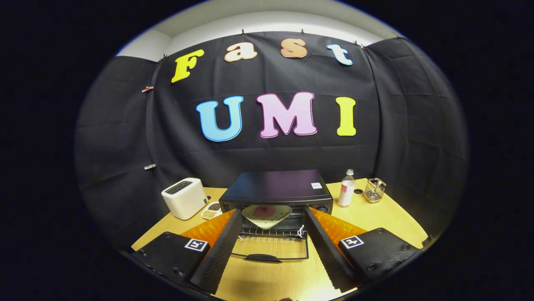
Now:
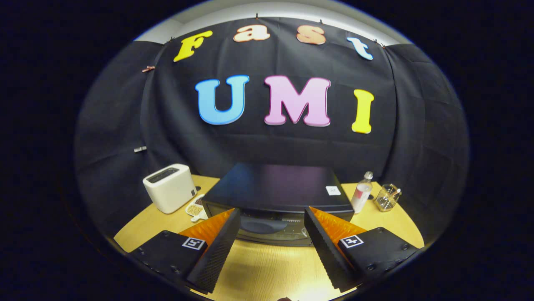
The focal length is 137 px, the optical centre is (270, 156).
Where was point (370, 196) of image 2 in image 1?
[358, 190]
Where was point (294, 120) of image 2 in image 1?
[286, 132]
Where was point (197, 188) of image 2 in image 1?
[208, 197]
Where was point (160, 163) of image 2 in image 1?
[170, 179]
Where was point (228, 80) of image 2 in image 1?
[225, 101]
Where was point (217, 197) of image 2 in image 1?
[231, 197]
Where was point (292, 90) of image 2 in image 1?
[281, 106]
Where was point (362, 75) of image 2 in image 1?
[343, 81]
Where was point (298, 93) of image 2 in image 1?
[287, 107]
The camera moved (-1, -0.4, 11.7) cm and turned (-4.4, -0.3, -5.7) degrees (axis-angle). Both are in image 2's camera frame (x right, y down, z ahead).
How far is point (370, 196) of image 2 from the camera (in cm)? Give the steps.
Same point in image 1: (358, 190)
Lens distortion: too large to triangulate
Depth ~ 49.6 cm
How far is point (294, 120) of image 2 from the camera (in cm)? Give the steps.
Same point in image 1: (286, 132)
Lens distortion: too large to triangulate
Depth ~ 70.1 cm
